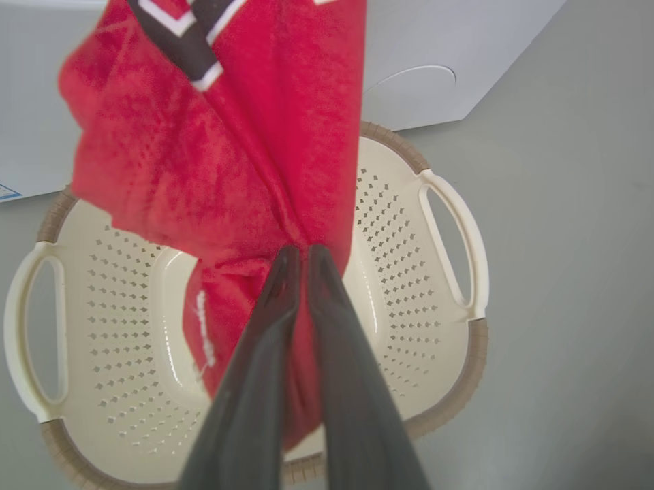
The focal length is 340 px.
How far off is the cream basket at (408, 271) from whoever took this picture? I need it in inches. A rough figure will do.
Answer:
~13 in
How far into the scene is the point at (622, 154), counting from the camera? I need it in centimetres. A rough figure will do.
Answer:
~48 cm
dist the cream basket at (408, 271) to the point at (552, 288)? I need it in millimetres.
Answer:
~223 mm
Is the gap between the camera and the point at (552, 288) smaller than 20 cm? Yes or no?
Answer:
no
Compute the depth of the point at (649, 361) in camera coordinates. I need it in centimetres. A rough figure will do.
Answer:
~41 cm
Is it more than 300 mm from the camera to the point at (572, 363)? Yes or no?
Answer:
yes
